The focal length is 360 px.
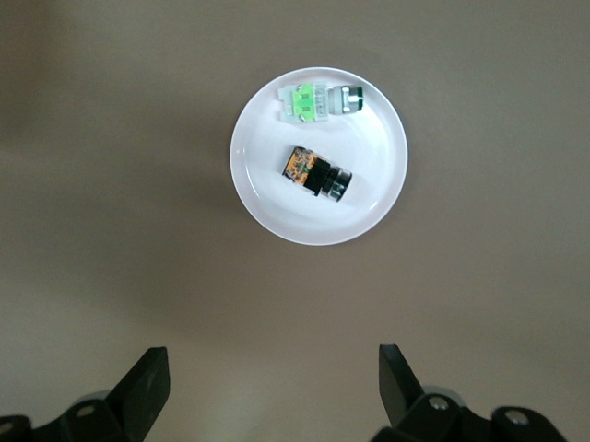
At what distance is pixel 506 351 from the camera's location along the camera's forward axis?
43.5 cm

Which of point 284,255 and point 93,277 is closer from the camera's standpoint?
point 284,255

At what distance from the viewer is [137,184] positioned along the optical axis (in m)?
0.410

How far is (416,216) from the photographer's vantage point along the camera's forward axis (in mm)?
396

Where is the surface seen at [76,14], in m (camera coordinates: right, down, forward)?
(-0.227, -0.214, 0.363)

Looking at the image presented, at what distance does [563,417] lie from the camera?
455 millimetres

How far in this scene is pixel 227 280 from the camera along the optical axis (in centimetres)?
43.6

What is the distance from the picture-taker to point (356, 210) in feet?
1.296

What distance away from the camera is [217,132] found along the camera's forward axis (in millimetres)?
387

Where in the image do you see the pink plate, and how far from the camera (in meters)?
(378, 198), 0.388 meters

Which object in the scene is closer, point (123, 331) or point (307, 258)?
point (307, 258)

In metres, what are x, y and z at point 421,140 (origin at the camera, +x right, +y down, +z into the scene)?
(0.131, -0.086, 0.373)

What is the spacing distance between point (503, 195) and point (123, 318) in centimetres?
48.2

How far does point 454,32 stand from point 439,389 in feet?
1.370

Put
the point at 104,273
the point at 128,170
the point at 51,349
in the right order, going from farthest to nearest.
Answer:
the point at 51,349 → the point at 104,273 → the point at 128,170

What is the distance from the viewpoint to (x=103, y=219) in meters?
0.425

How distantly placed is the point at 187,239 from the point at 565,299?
44.8 centimetres

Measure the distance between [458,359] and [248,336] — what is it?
0.873 feet
